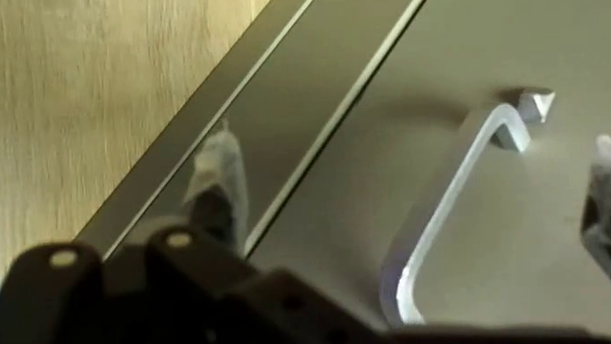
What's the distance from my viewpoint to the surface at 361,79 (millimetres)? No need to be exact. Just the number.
354

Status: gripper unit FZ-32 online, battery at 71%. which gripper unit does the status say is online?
The status says unit FZ-32 is online.

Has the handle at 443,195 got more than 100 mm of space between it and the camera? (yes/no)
yes

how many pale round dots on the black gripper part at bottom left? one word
Two

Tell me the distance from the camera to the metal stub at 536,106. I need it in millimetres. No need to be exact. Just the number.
275

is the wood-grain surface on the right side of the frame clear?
It's on the left, not the right.

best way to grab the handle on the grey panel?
Close fingers around the bar's middle, pull steadily.

